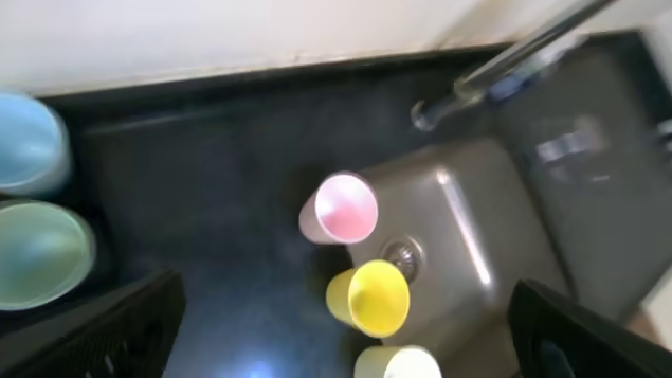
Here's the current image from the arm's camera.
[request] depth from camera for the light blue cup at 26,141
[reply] 26.6 centimeters
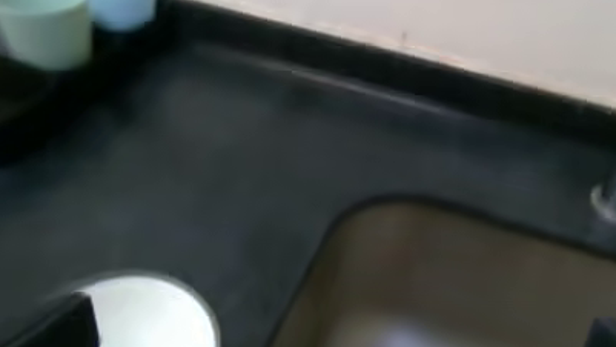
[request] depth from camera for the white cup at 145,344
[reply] 20.1 centimeters
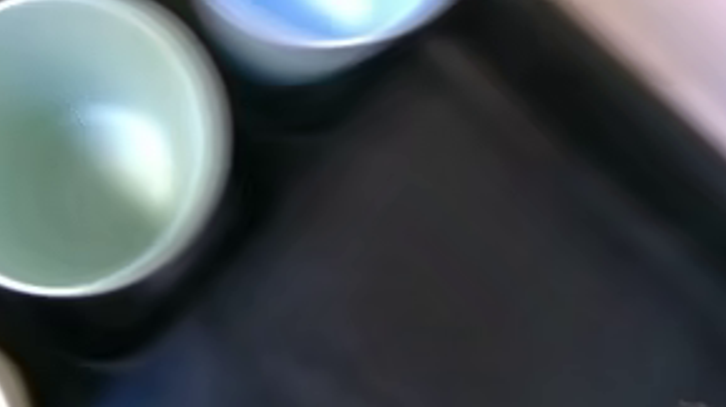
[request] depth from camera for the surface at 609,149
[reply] 30.4 centimeters
